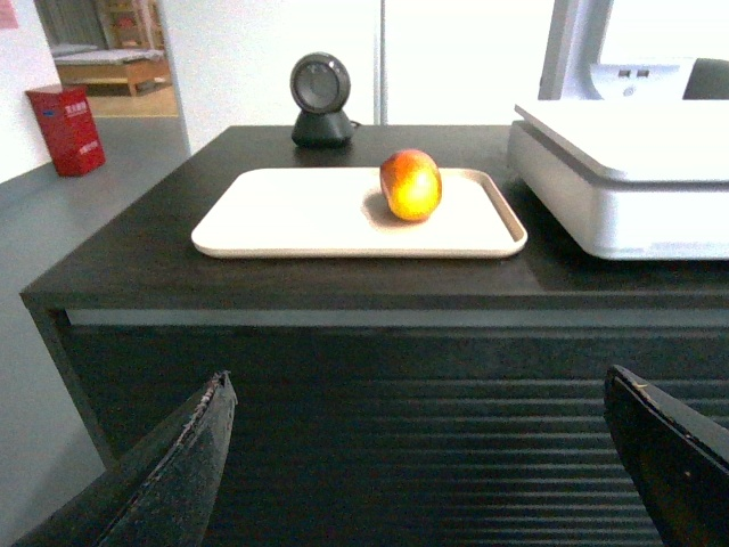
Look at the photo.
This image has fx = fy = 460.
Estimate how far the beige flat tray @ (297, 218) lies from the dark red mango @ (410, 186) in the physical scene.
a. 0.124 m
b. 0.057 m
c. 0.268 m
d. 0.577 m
a
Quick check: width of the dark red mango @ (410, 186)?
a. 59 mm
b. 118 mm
a
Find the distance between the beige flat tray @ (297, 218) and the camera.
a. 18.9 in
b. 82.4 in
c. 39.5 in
a
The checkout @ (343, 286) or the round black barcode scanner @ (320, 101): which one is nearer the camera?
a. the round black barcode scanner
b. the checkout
b
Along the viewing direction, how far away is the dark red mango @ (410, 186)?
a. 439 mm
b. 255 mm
a
